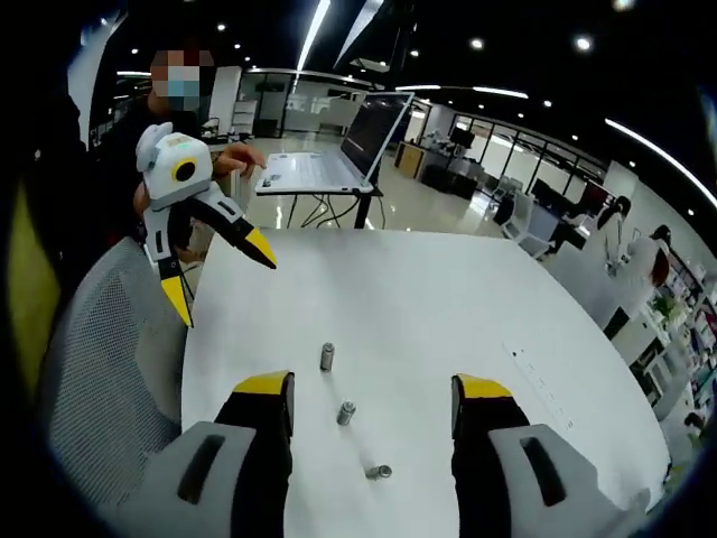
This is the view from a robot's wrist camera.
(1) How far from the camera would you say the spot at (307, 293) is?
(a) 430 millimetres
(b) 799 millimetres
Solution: (a) 430 millimetres
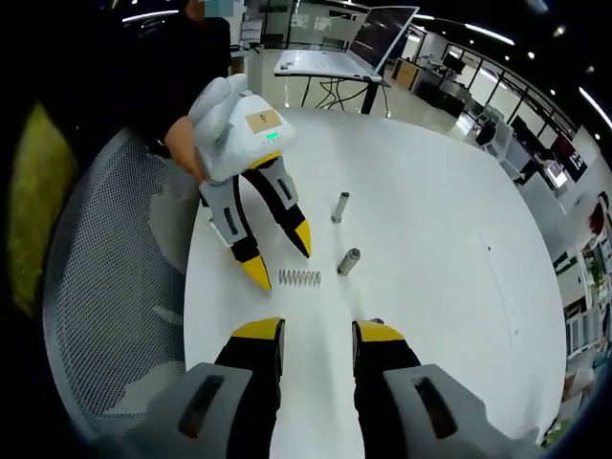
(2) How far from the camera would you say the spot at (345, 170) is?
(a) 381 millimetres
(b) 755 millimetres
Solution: (a) 381 millimetres
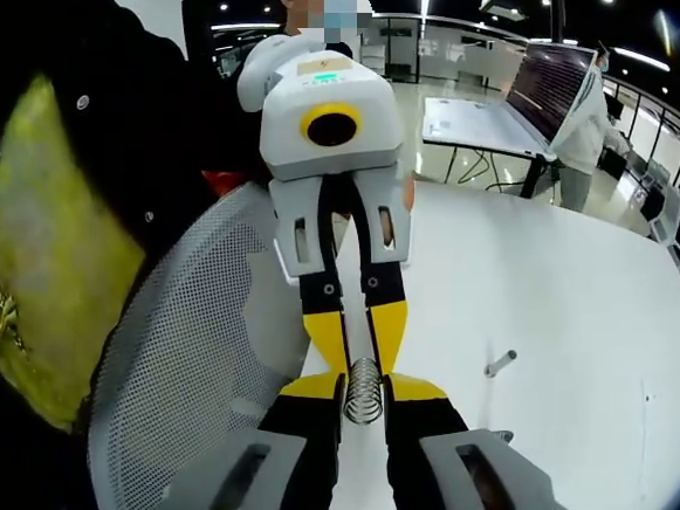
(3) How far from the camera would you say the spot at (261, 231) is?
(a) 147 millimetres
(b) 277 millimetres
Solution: (b) 277 millimetres
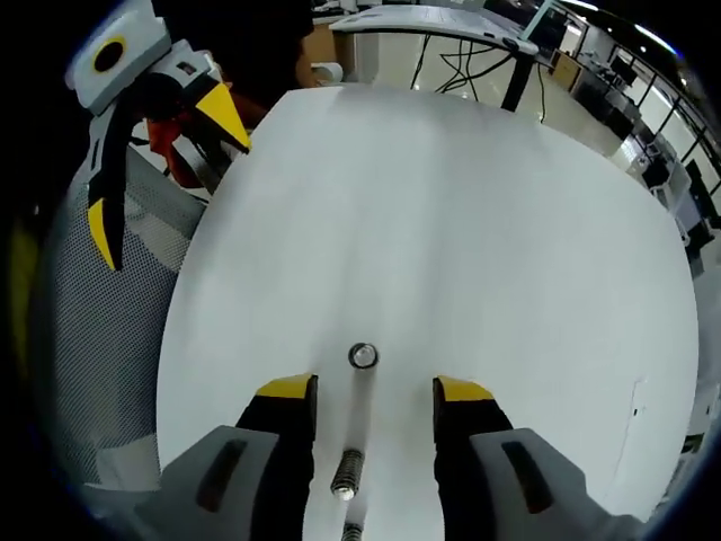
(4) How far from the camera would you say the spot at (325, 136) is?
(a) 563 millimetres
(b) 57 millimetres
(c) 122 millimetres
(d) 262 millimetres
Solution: (d) 262 millimetres
